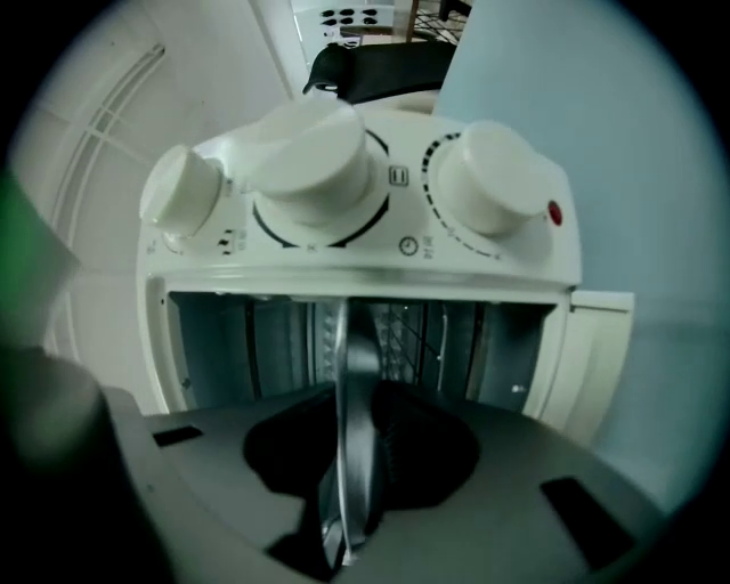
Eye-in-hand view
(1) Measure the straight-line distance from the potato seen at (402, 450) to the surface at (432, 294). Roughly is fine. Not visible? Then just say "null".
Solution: null
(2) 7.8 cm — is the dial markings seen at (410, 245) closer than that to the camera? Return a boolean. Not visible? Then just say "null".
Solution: True.
